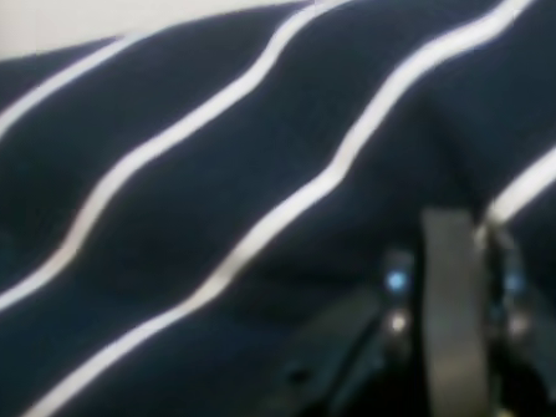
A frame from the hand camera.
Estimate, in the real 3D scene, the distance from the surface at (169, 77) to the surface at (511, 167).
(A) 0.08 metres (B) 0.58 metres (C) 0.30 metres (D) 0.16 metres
(A)

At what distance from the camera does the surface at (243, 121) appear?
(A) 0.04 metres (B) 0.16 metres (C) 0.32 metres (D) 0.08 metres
(B)

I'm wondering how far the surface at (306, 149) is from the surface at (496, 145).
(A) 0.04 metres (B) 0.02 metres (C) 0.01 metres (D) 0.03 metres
(A)

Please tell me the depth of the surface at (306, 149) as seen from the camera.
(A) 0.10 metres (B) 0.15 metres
(B)

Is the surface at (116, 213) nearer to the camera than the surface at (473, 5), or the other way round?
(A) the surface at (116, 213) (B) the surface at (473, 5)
(B)

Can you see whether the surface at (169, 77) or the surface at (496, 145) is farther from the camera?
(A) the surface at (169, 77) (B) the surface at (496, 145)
(A)

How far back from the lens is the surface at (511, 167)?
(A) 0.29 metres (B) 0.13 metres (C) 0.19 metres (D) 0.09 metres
(B)

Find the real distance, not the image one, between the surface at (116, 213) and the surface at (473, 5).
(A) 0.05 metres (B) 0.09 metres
(B)

